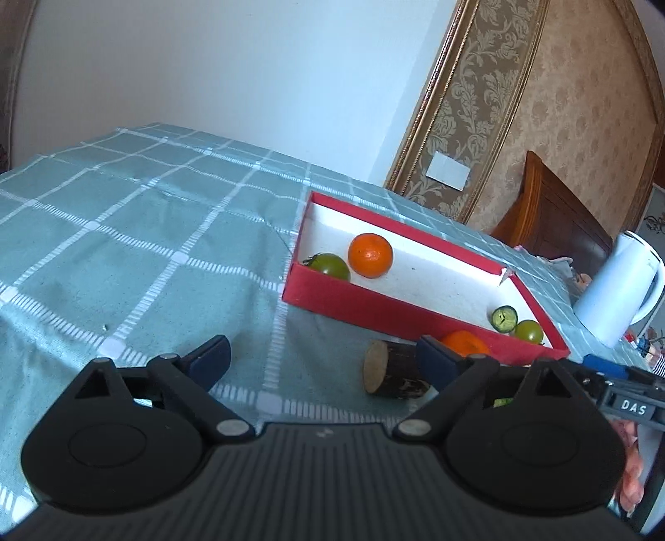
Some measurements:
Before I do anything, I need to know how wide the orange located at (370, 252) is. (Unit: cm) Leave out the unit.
4.3
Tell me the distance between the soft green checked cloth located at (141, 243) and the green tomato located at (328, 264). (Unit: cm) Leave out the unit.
15.1
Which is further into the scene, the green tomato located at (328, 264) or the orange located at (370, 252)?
orange
